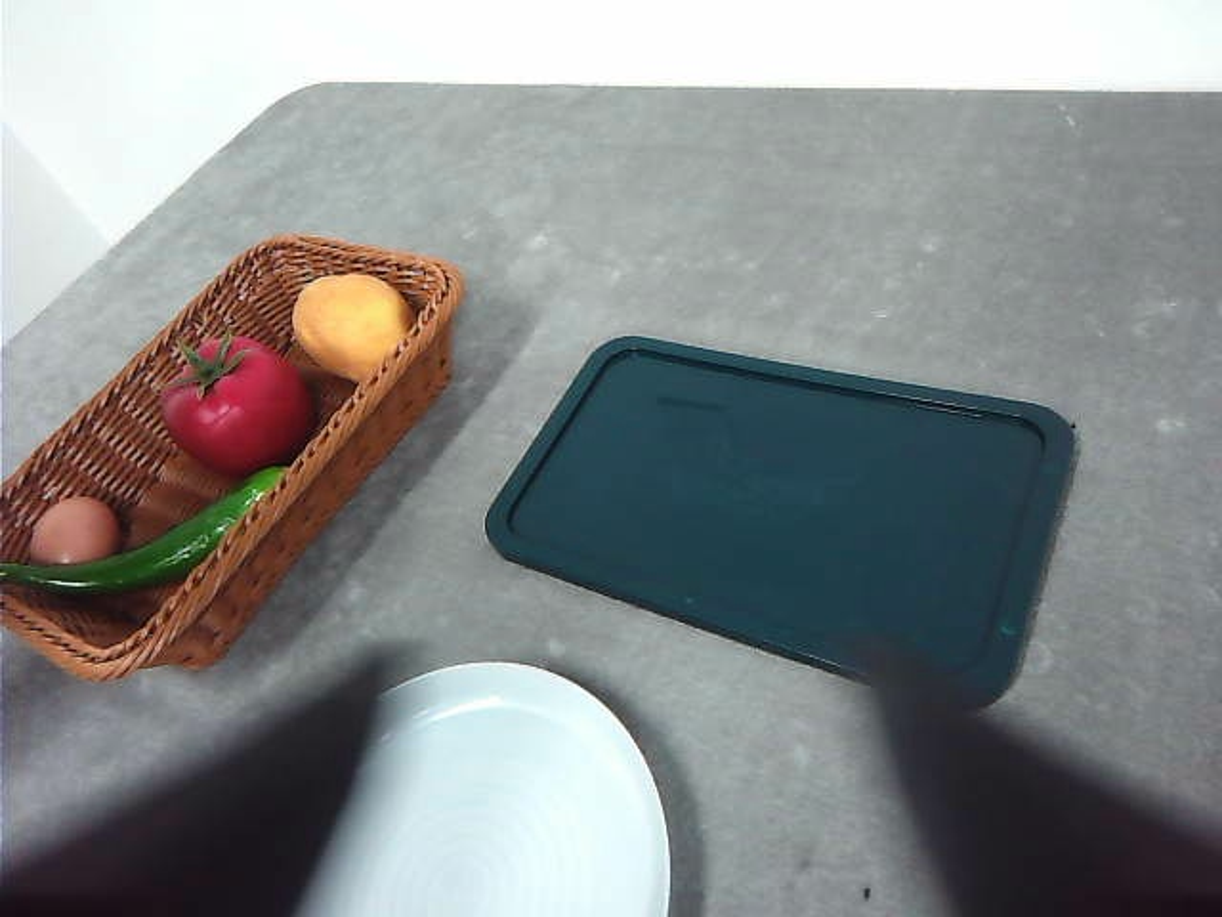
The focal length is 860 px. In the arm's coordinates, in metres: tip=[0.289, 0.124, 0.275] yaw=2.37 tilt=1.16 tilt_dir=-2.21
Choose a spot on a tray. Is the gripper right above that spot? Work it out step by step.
Tray: pixel (808, 514)
Spot straight below the gripper: below the image
Gap right in the image ≈ 0.023 m
Gap up in the image ≈ 0.210 m
Image right, in the arm's axes = (cos(yaw), sin(yaw)) = (cos(2.37), sin(2.37)) = (-0.717, 0.697)
Image up, in the arm's axes = (-sin(yaw), cos(yaw)) = (-0.697, -0.717)
Move = gap right · image right + gap up · image up = 0.023 · (-0.717, 0.697) + 0.210 · (-0.697, -0.717) = (-0.163, -0.135) m
New position = tip + move = (0.289, 0.124) + (-0.163, -0.135) = (0.126, -0.011) m
Distance to move = √((-0.163)² + (-0.135)²) = 0.212 m
Lined up (within 0.02 m)? 0.212 ≥ 0.02, so no
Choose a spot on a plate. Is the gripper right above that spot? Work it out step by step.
Plate: pixel (506, 801)
Spot straight below the gripper: below the image
Gap right in the image ≈ -0.123 m
Gap up in the image ≈ 0.087 m
Image right, in the arm's axes = (cos(yaw), sin(yaw)) = (cos(2.37), sin(2.37)) = (-0.717, 0.697)
Image up, in the arm's axes = (-sin(yaw), cos(yaw)) = (-0.697, -0.717)
Move = gap right · image right + gap up · image up = -0.123 · (-0.717, 0.697) + 0.087 · (-0.697, -0.717) = (0.028, -0.148) m
New position = tip + move = (0.289, 0.124) + (0.028, -0.148) = (0.317, -0.024) m
Distance to move = √(0.028² + (-0.148)²) = 0.151 m
Lined up (within 0.02 m)? 0.151 ≥ 0.02, so no
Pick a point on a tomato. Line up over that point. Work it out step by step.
Tomato: pixel (239, 409)
Spot straight below the gripper: below the image
Gap right in the image ≈ -0.272 m
Gap up in the image ≈ 0.289 m
Image right, in the arm's axes = (cos(yaw), sin(yaw)) = (cos(2.37), sin(2.37)) = (-0.717, 0.697)
Image up, in the arm's axes = (-sin(yaw), cos(yaw)) = (-0.697, -0.717)
Move = gap right · image right + gap up · image up = -0.272 · (-0.717, 0.697) + 0.289 · (-0.697, -0.717) = (-0.006, -0.397) m
New position = tip + move = (0.289, 0.124) + (-0.006, -0.397) = (0.283, -0.273) m
Distance to move = √((-0.006)² + (-0.397)²) = 0.397 m
Lined up already (within 0.02 m)? 0.397 ≥ 0.02, so no
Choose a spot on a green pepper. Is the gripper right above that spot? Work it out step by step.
Green pepper: pixel (167, 558)
Spot straight below the gripper: below the image
Gap right in the image ≈ -0.314 m
Gap up in the image ≈ 0.220 m
Image right, in the arm's axes = (cos(yaw), sin(yaw)) = (cos(2.37), sin(2.37)) = (-0.717, 0.697)
Image up, in the arm's axes = (-sin(yaw), cos(yaw)) = (-0.697, -0.717)
Move = gap right · image right + gap up · image up = -0.314 · (-0.717, 0.697) + 0.220 · (-0.697, -0.717) = (0.072, -0.377) m
New position = tip + move = (0.289, 0.124) + (0.072, -0.377) = (0.361, -0.253) m
Distance to move = √(0.072² + (-0.377)²) = 0.384 m
Lined up (within 0.02 m)? 0.384 ≥ 0.02, so no
